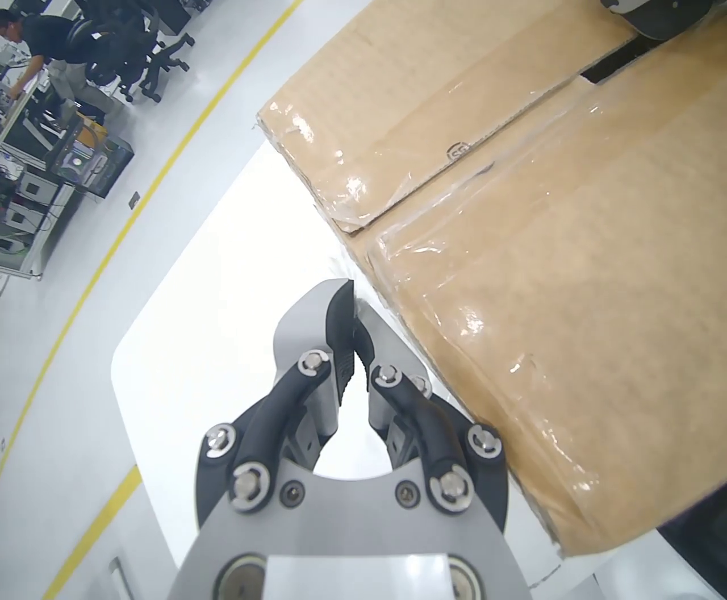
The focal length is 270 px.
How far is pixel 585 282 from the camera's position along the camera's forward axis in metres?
0.088

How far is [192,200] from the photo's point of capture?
1.597 metres

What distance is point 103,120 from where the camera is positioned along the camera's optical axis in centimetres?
257.1

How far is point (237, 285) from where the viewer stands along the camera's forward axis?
38.6 centimetres

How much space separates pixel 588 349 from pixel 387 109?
0.411 feet

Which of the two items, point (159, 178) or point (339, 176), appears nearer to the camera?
point (339, 176)

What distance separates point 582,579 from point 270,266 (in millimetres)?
424

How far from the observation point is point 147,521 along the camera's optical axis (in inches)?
47.47

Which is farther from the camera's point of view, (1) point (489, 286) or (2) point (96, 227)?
(2) point (96, 227)

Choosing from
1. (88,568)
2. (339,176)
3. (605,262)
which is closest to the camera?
(605,262)

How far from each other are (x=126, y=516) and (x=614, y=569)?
195.2cm

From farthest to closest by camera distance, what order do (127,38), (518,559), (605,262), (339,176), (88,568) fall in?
(127,38) > (88,568) > (518,559) > (339,176) > (605,262)

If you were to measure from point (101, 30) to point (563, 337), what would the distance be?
10.340ft

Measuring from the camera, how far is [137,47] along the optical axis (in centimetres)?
189.8

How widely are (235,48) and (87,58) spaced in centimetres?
129.6

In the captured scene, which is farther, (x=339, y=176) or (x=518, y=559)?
(x=518, y=559)

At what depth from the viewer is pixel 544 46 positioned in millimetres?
106

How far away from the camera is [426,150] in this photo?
0.109 metres

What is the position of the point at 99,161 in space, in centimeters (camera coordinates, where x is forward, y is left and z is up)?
(199.9, 202.2, 113.2)

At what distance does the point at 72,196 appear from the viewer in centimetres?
236.6

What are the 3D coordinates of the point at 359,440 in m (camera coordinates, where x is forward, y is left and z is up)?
(0.266, -0.006, -0.134)

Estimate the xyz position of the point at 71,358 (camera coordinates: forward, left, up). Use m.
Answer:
(1.834, 2.052, -0.393)

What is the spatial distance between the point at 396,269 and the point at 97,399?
7.414 feet
